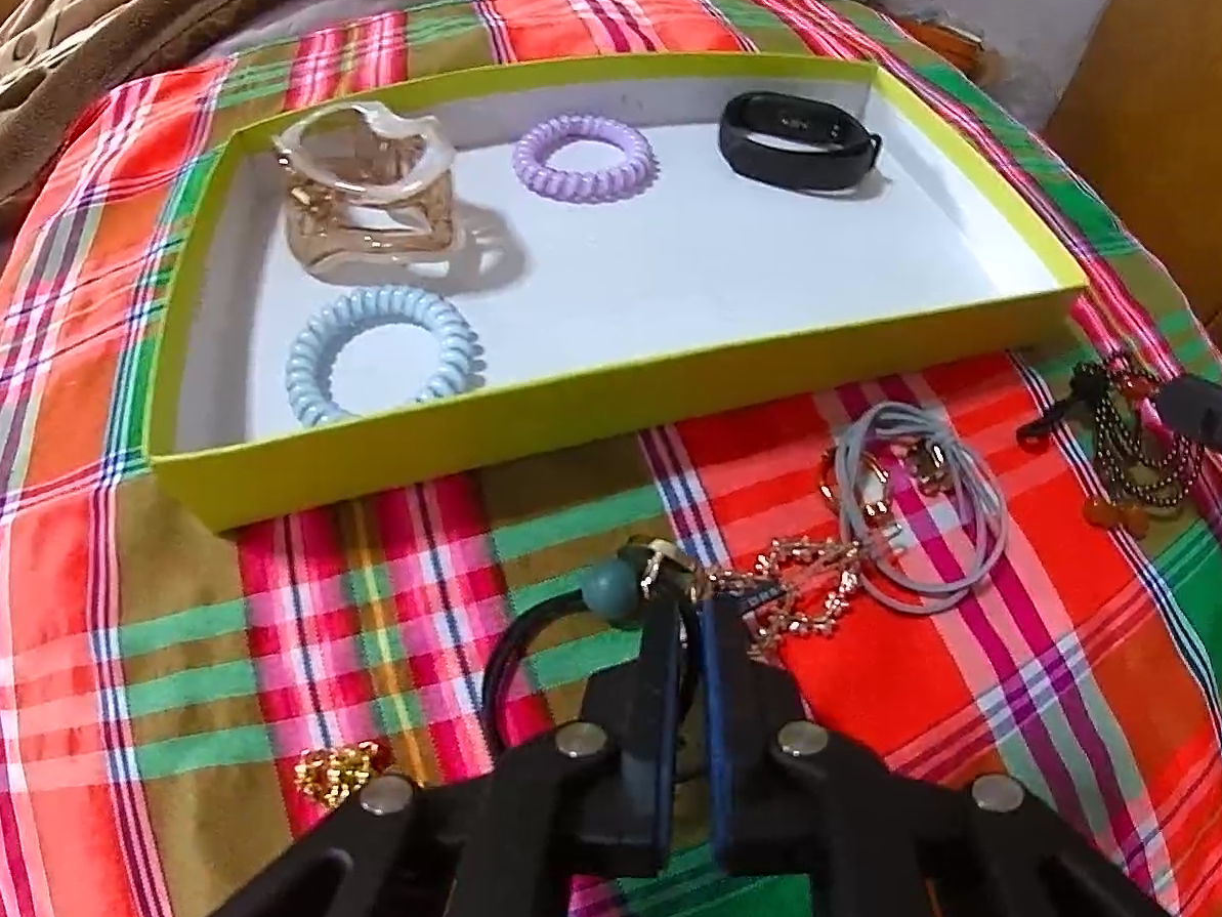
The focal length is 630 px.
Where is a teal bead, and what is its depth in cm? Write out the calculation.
Position in the image: (607, 586)
Opposite edges: (601, 563), (623, 623)
Span in the image = sqrt((623 - 601)^2 + (623 - 563)^2) = 64 px
Real span: about 1.4 cm
Depth = focal length * real span / span in the image = 630 * 1.4 / 64 = 13.8 cm
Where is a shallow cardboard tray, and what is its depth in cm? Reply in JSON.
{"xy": [716, 290], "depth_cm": 18.9}
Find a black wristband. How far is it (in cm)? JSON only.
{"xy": [830, 160], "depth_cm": 21.4}
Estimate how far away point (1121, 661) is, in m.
0.15
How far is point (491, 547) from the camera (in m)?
0.14
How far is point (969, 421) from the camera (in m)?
0.18
